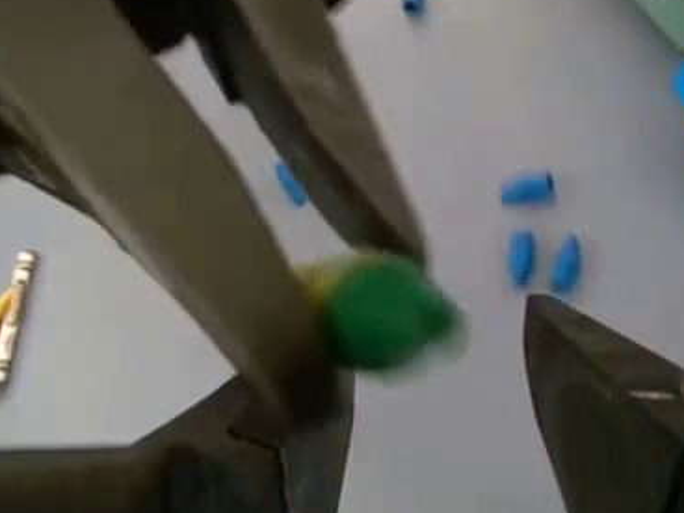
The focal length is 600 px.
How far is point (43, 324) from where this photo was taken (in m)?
0.365

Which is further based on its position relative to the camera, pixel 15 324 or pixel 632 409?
pixel 15 324

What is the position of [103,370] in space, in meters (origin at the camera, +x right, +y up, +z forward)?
(-0.128, -0.061, 0.337)

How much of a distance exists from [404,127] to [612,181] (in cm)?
10.8

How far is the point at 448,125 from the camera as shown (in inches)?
11.90

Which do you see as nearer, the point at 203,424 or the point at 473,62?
the point at 203,424

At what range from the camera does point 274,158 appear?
0.340 m

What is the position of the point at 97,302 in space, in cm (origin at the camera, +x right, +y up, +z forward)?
(-13.9, -2.6, 35.5)

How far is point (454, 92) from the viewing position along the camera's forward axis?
12.13 inches

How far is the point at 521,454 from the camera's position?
0.787ft

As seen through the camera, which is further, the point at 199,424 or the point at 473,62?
the point at 473,62

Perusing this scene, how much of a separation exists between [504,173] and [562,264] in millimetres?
56

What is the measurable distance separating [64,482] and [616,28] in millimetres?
316

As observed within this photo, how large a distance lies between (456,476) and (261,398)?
0.200 meters

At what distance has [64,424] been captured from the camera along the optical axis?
334 mm

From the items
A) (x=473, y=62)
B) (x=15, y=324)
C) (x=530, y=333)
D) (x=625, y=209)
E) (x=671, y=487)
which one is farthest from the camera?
(x=15, y=324)

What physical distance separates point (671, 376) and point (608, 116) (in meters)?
0.232

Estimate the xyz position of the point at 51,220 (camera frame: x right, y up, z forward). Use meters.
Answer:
(-0.184, 0.024, 0.393)

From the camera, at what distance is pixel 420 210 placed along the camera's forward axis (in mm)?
293

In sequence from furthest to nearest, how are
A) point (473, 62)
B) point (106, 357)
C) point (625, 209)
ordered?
point (106, 357) > point (473, 62) > point (625, 209)

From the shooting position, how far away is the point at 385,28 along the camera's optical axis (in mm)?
340

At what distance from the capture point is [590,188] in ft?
0.864

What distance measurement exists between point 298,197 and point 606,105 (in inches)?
6.29
